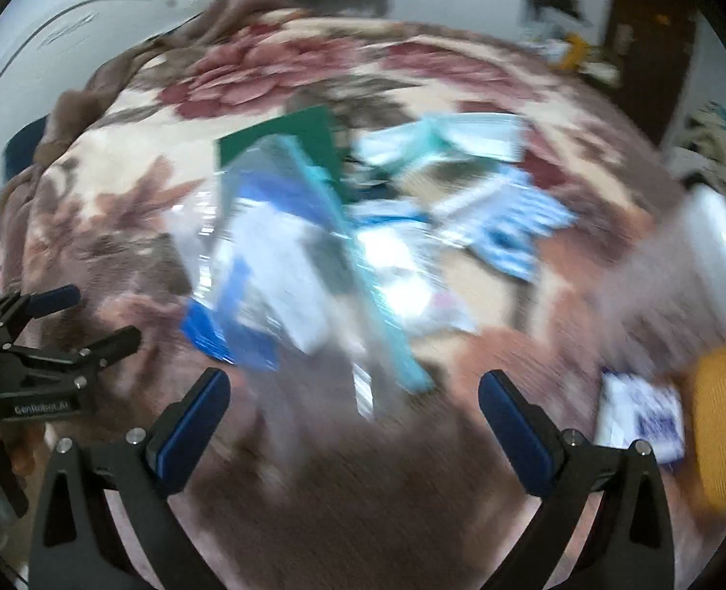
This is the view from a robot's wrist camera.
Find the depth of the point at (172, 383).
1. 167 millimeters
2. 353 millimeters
1

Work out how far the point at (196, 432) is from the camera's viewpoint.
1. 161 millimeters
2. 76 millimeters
2

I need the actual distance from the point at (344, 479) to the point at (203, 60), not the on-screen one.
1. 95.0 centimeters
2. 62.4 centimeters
1

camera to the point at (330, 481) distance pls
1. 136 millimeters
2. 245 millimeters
1

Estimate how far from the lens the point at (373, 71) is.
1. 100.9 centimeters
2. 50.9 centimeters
2

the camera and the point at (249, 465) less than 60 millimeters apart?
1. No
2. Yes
1

